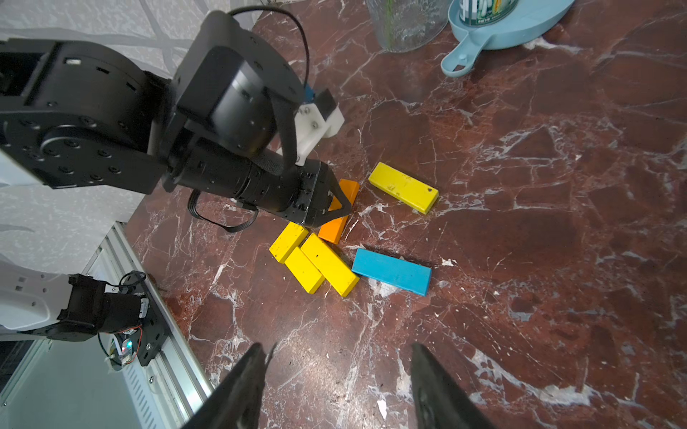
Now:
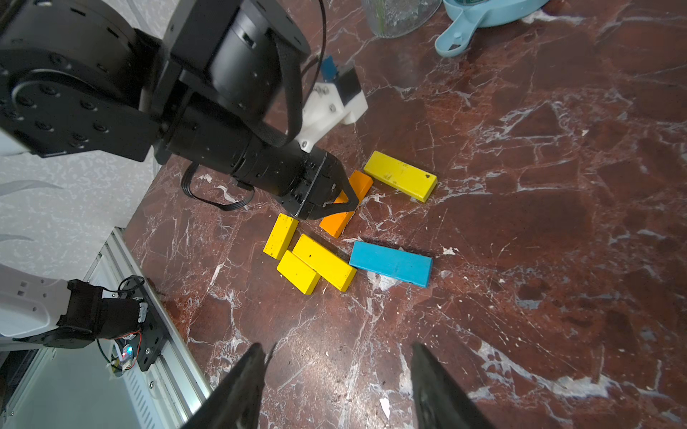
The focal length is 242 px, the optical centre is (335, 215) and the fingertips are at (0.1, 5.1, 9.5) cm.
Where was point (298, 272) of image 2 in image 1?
[305, 271]
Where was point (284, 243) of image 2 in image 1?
[290, 248]
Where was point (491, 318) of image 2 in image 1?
[485, 328]
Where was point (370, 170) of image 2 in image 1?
[374, 180]
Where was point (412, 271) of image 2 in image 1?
[412, 279]
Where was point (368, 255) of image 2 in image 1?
[369, 263]
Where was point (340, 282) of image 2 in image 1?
[342, 288]
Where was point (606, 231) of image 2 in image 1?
[594, 251]
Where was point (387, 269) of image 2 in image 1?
[387, 276]
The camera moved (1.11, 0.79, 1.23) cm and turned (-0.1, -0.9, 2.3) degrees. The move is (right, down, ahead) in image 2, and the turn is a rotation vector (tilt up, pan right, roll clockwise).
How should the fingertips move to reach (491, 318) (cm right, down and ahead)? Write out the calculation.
Same point in image 1: (485, 328)
Lens distortion: small
With the camera's turn undone = (485, 328) rotated by (0.1, 0.9, -2.3) degrees = (495, 322)
Parallax in x = 495 - 491 = 4 px, too small to triangulate
Depth by eye ≈ 22.6 cm
Right of the camera ≈ 14.6 cm
Down from the camera ≈ 9.0 cm
From the fingertips = (right, down, depth) - fingertips = (14.6, 9.0, 22.6) - (0.1, 5.1, 9.5) = (14.5, 3.9, 13.1) cm
Between the fingers? no
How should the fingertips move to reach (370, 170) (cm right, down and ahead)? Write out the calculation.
Same point in image 1: (374, 180)
Lens distortion: small
With the camera's turn undone = (374, 180) rotated by (0.1, 0.9, -2.3) degrees = (376, 178)
Parallax in y = 178 - 170 = 8 px, too small to triangulate
Depth by eye ≈ 31.9 cm
Right of the camera ≈ 4.7 cm
Down from the camera ≈ -5.5 cm
From the fingertips = (right, down, depth) - fingertips = (4.7, -5.5, 31.9) - (0.1, 5.1, 9.5) = (4.6, -10.6, 22.4) cm
Between the fingers? no
